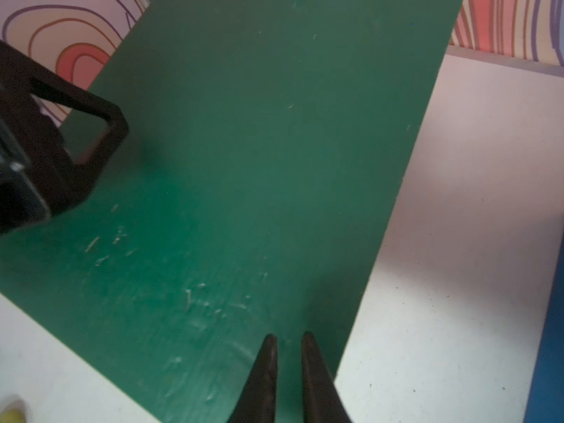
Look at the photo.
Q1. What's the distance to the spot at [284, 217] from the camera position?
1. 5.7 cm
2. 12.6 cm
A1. 2

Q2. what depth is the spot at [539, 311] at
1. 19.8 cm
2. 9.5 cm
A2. 1

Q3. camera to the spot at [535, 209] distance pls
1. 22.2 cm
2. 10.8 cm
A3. 1

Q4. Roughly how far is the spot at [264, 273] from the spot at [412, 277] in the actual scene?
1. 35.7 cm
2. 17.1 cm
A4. 2

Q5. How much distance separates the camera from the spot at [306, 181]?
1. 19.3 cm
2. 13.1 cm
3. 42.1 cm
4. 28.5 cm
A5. 2

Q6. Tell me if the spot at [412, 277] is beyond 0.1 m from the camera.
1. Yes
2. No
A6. 1

